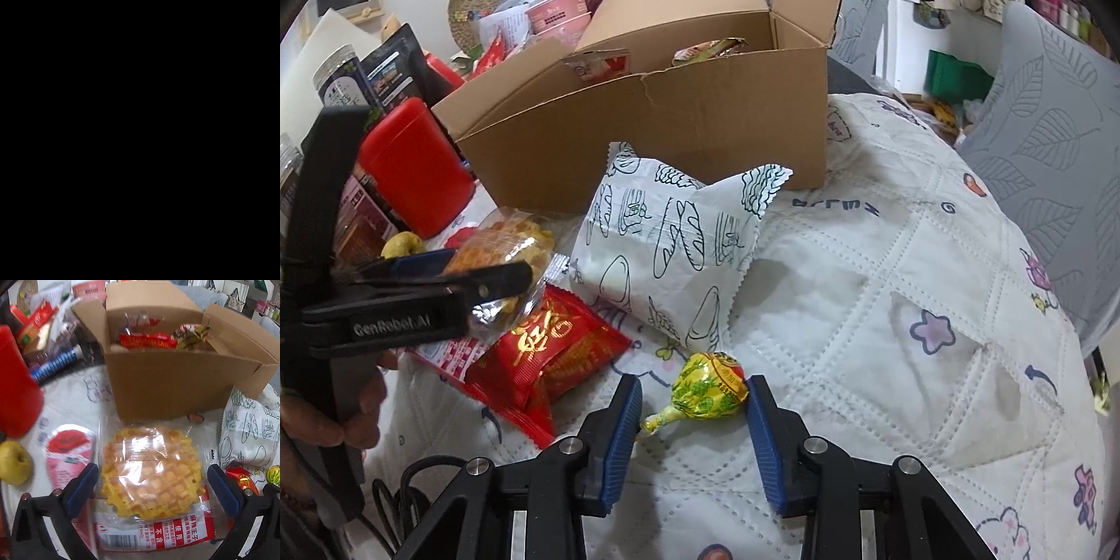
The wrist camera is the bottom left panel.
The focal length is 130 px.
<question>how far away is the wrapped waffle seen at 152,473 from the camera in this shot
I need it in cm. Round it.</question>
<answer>9 cm</answer>
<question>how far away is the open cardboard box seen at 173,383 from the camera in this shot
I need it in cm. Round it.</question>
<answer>10 cm</answer>
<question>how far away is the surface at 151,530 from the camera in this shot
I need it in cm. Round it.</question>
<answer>8 cm</answer>
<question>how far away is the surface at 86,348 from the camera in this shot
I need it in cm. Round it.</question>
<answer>26 cm</answer>
